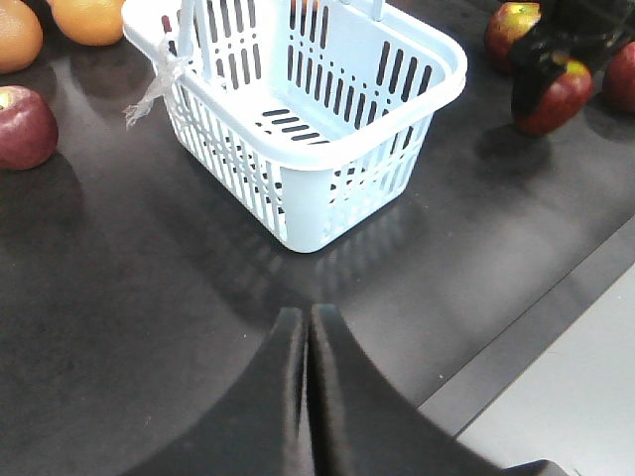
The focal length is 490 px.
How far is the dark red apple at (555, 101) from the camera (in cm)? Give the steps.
True size ≈ 4.0 cm
Edge pixels: (546, 91), (571, 118)
Size in pixels = √((571 − 546)² + (118 − 91)²) = 37 px
Distance = focal length × true size ÷ size in pixels = 490 × 4.0 ÷ 37 = 53.0 cm
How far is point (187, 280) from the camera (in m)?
0.42
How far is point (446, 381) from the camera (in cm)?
37.3
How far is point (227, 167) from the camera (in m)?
0.44
